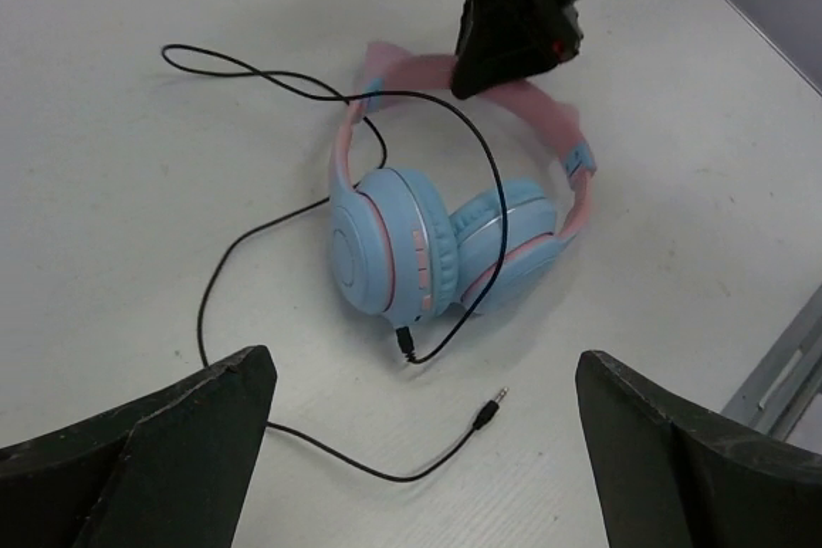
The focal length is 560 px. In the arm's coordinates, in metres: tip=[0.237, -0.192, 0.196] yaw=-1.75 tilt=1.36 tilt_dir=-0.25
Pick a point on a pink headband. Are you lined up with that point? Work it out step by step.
Pink headband: at (391, 67)
Going straight down, the gripper lands at: (334, 470)
Error right in the image: about 0.012 m
Error up in the image: about 0.289 m
Image right, in the arm's axes = (cos(yaw), sin(yaw)) = (cos(-1.75), sin(-1.75)) = (-0.178, -0.984)
Image up, in the arm's axes = (-sin(yaw), cos(yaw)) = (0.984, -0.178)
Move = error right * image right + error up * image up = 0.012 * (-0.178, -0.984) + 0.289 * (0.984, -0.178) = (0.282, -0.063) m
New position = tip + move = (0.237, -0.192) + (0.282, -0.063) = (0.519, -0.255) m
Length of the move = sqrt(0.282^2 + (-0.063)^2) = 0.289 m
Lined up (within 0.02 m)? 0.289 >= 0.02, so no
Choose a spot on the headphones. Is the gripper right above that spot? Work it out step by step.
Headphones: at (411, 259)
Going straight down, the gripper lands at: (334, 470)
Error right in the image: about 0.021 m
Error up in the image: about 0.094 m
Image right, in the arm's axes = (cos(yaw), sin(yaw)) = (cos(-1.75), sin(-1.75)) = (-0.178, -0.984)
Image up, in the arm's axes = (-sin(yaw), cos(yaw)) = (0.984, -0.178)
Move = error right * image right + error up * image up = 0.021 * (-0.178, -0.984) + 0.094 * (0.984, -0.178) = (0.089, -0.037) m
New position = tip + move = (0.237, -0.192) + (0.089, -0.037) = (0.326, -0.229) m
Length of the move = sqrt(0.089^2 + (-0.037)^2) = 0.096 m
Lined up (within 0.02 m)? 0.096 >= 0.02, so no
